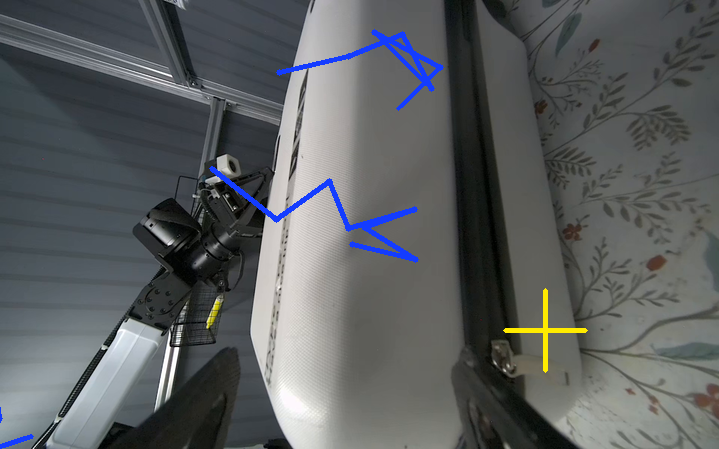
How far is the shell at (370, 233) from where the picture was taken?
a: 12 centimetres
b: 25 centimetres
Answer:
a
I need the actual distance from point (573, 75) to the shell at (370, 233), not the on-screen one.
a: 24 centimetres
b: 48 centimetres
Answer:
a
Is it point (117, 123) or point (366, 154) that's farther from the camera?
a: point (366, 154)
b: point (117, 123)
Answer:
b
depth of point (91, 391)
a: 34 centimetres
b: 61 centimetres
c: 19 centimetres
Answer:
a
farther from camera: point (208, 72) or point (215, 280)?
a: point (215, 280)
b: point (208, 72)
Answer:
b
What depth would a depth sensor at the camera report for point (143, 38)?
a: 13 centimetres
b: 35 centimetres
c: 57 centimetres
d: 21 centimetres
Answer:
c
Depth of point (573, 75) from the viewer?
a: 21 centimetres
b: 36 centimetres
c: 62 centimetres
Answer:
a
